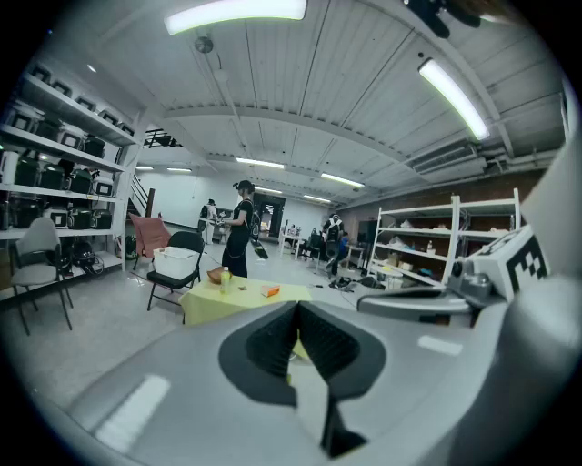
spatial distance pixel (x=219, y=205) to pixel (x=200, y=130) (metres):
2.8
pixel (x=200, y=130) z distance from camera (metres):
2.3
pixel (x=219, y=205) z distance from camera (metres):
4.7
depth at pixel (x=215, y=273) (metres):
1.1
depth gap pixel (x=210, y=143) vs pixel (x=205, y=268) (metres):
0.6
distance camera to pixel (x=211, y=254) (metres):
3.1
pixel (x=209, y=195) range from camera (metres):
4.6
